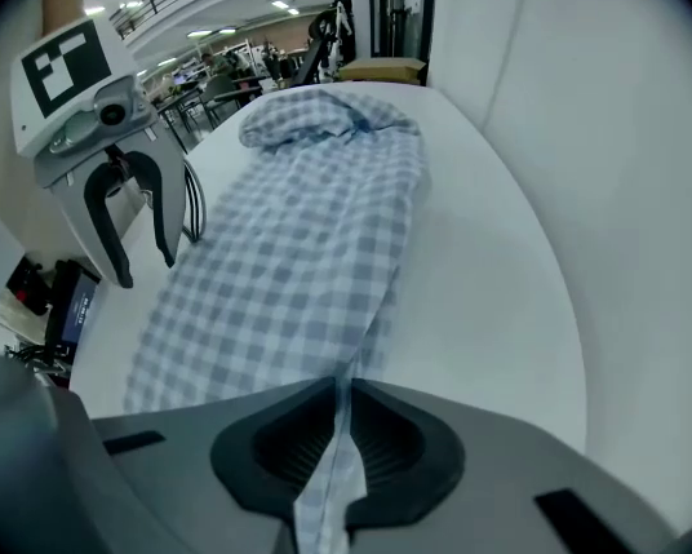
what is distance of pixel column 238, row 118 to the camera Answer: I'd estimate 39 centimetres.
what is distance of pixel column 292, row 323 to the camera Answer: I'd estimate 13 centimetres.
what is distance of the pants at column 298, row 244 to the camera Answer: I'd estimate 16 centimetres.
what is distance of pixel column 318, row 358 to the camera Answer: I'd estimate 11 centimetres.
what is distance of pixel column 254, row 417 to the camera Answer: I'd estimate 5 centimetres.
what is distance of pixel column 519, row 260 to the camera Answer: I'd estimate 15 centimetres.
